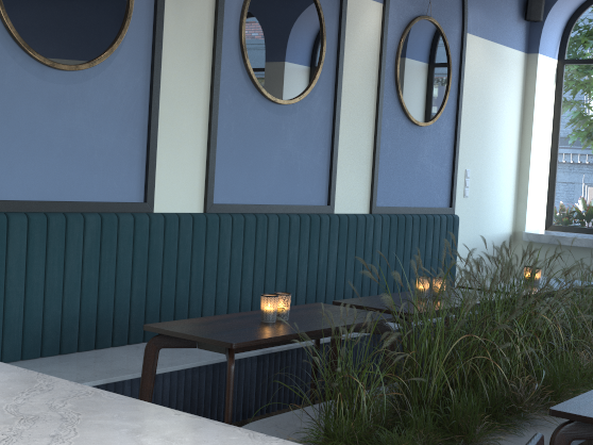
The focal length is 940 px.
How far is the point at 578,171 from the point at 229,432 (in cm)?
851

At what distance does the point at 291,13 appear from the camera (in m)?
6.00

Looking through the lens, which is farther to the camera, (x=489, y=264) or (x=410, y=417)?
(x=489, y=264)

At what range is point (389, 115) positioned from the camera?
7.04 m

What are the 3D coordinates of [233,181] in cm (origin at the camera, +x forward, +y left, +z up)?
(570, 38, 25)

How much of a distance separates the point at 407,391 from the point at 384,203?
11.8 ft

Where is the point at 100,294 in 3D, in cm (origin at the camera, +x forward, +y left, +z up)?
(483, 100, -37)

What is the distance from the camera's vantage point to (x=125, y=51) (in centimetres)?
494

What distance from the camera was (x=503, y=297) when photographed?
13.6ft

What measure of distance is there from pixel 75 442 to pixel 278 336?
2.76 metres

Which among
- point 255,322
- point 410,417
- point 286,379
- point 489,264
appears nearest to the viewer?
point 410,417

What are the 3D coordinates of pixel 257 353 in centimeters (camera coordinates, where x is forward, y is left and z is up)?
(506, 21, -70)

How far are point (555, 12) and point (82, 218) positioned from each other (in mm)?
5786

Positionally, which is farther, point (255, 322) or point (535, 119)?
point (535, 119)

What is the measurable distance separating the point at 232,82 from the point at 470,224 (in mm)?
3354

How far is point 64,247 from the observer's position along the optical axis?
4628 millimetres

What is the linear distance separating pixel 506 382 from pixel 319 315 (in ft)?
3.17

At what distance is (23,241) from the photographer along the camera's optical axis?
4.44 m

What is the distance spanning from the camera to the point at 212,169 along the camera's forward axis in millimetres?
5501

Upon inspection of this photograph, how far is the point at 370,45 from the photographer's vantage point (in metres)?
6.76

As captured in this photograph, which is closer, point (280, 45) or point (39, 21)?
point (39, 21)

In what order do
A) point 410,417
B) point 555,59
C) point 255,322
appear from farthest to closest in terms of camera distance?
point 555,59 → point 255,322 → point 410,417

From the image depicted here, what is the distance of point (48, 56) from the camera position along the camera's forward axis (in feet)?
14.9
